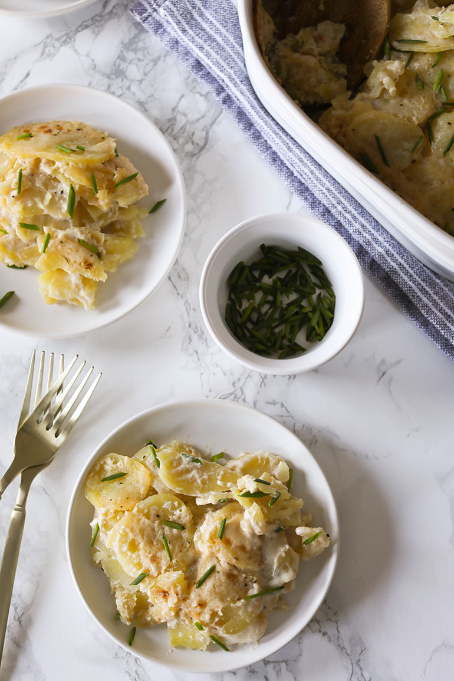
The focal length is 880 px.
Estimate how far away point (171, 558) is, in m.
0.511
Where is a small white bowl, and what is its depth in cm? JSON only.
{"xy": [289, 239], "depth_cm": 52.8}
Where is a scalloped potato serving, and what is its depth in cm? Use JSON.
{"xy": [199, 540], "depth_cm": 51.3}
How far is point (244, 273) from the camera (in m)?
0.536
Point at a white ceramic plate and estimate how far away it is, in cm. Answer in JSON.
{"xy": [216, 438], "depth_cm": 54.1}
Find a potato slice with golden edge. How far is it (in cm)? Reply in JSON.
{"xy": [149, 536], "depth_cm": 51.1}
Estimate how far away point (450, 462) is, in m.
0.550
